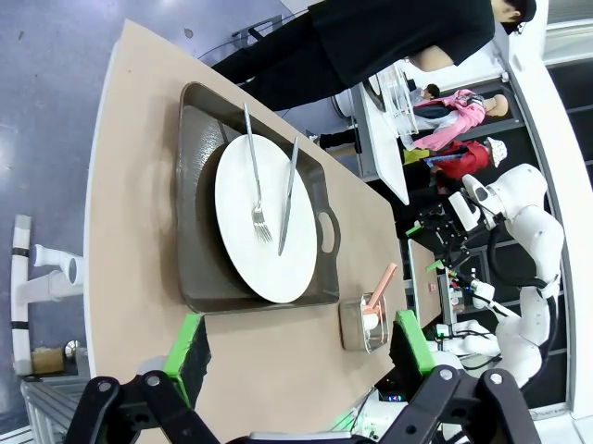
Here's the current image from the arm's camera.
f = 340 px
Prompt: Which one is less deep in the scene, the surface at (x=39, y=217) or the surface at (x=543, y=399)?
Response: the surface at (x=39, y=217)

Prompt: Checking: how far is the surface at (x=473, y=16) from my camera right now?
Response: 0.788 m

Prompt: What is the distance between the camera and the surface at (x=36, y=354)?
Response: 0.705 m

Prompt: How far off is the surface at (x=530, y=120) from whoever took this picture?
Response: 2.848 m

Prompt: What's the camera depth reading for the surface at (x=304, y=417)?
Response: 0.493 m

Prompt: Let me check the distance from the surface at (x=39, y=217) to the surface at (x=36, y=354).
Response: 0.404 m

